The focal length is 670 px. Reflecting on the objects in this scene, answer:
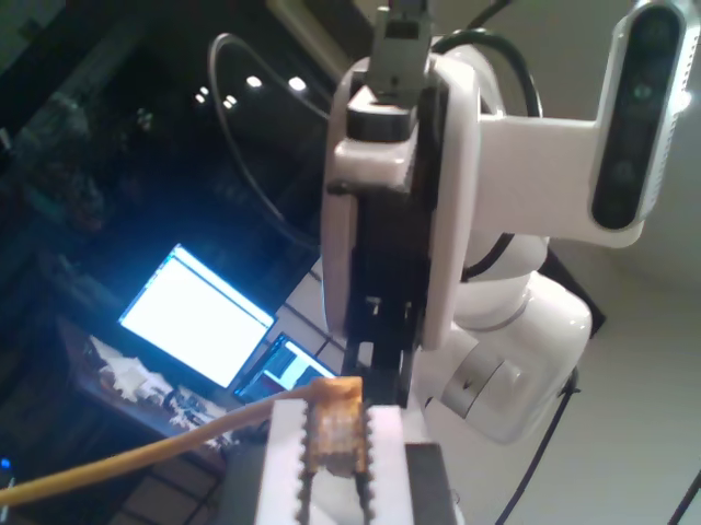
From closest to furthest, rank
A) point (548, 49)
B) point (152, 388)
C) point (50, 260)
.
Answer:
point (152, 388)
point (548, 49)
point (50, 260)

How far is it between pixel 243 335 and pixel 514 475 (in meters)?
1.435

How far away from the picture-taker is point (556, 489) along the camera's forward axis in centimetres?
309.7

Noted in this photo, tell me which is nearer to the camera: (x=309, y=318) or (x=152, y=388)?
(x=152, y=388)

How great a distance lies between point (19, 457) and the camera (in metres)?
2.598

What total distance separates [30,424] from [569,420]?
242.4 cm

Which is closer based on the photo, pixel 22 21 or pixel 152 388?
pixel 152 388

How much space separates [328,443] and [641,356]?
138.11 inches

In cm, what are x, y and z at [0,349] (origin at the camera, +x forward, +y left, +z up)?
(278.6, 145.1, -34.0)

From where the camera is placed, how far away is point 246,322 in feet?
8.399

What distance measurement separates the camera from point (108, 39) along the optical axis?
3084mm

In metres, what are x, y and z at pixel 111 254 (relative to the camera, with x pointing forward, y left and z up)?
(3.194, 1.143, 0.062)

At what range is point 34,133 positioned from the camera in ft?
9.815

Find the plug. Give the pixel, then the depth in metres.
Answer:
(334, 430), 0.128 metres

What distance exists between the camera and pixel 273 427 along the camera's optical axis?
0.122m

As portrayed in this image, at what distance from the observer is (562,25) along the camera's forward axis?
2.492 metres

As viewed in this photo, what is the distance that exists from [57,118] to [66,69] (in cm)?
22.1

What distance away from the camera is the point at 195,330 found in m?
2.473
